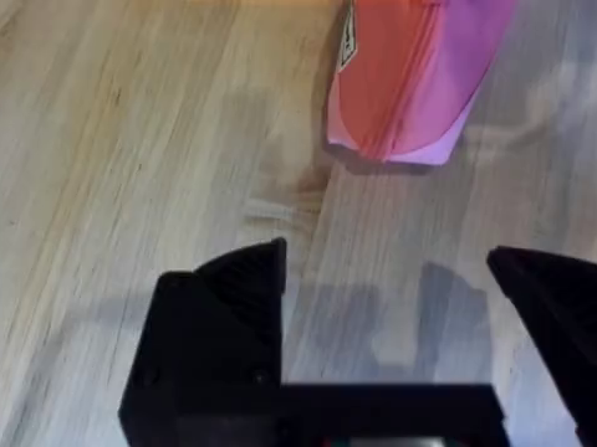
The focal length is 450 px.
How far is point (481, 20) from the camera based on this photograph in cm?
22.1

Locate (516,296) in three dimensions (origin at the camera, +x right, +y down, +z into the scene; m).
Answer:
(0.095, 0.032, 0.199)

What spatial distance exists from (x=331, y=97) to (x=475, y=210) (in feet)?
0.389

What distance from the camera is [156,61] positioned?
0.301 metres

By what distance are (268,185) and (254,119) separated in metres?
0.046

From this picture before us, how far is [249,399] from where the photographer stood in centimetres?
10.0

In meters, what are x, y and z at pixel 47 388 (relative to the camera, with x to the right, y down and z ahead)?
(-0.141, 0.093, 0.250)

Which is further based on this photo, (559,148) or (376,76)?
(559,148)

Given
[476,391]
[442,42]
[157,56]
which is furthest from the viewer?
[157,56]

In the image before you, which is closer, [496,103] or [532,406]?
[532,406]

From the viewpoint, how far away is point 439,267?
28.7 centimetres

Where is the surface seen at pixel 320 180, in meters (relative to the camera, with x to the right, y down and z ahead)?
(0.014, -0.028, 0.292)

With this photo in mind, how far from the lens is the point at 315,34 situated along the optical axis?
0.316 meters

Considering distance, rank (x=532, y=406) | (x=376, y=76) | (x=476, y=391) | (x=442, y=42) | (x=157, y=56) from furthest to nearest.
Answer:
(x=157, y=56) > (x=532, y=406) > (x=376, y=76) > (x=442, y=42) > (x=476, y=391)

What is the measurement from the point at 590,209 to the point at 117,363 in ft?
1.030

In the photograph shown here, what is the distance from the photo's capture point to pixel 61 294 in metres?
0.262

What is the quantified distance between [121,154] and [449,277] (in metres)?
0.221

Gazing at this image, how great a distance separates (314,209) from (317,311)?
0.064 metres

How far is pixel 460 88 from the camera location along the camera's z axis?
0.238 metres

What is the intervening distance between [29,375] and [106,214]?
10.1 cm

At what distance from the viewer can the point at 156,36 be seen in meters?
0.305

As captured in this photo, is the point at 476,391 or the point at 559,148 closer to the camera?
the point at 476,391

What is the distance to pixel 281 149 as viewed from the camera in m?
0.295
